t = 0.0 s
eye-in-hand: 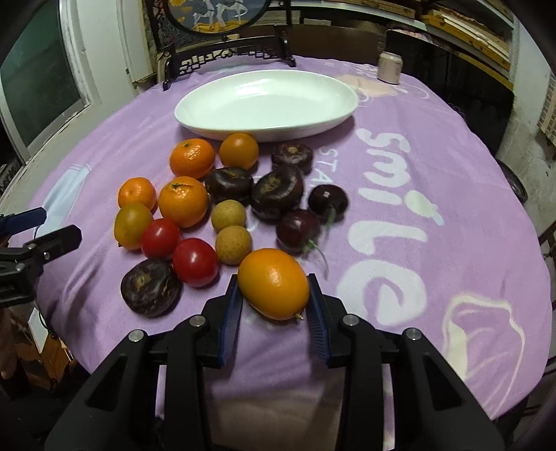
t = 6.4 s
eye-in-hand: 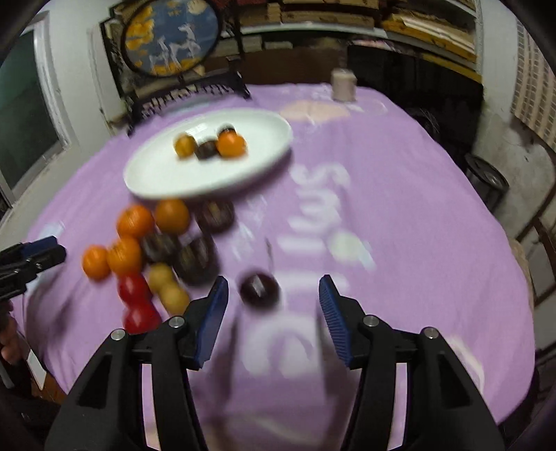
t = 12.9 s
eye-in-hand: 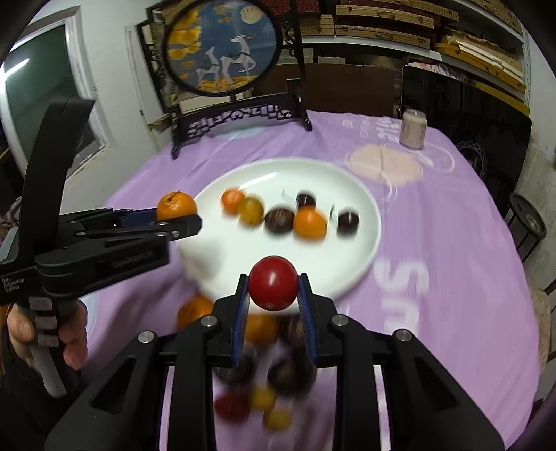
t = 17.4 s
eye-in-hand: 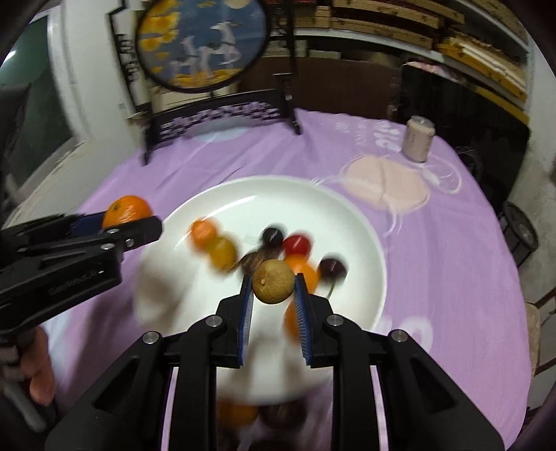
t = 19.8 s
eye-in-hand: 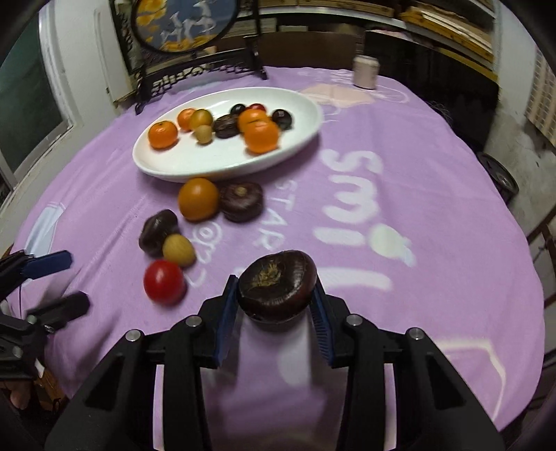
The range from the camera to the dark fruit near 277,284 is 10 centimeters.
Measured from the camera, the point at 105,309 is 13 centimeters away.
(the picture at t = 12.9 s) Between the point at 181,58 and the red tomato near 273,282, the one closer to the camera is the red tomato near 273,282.
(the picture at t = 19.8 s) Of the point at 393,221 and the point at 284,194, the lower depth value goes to the point at 393,221.
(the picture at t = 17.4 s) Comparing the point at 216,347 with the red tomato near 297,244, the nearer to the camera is the point at 216,347.
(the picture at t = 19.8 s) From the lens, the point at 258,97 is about 32 centimeters away.
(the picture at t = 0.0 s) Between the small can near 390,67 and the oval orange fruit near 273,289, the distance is 60 centimeters.
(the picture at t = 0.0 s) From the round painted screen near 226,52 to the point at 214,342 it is 70 centimeters.
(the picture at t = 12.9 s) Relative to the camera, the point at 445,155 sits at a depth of 37 centimeters.
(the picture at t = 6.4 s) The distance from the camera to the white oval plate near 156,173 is 29 centimeters.
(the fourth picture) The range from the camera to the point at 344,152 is 39 centimeters.
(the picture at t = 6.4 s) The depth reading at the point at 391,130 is 33 centimeters.
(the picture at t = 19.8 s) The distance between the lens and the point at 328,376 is 10 centimeters.
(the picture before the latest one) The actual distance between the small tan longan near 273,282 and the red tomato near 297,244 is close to 11 centimeters.
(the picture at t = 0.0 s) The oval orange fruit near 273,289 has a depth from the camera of 10 centimeters.
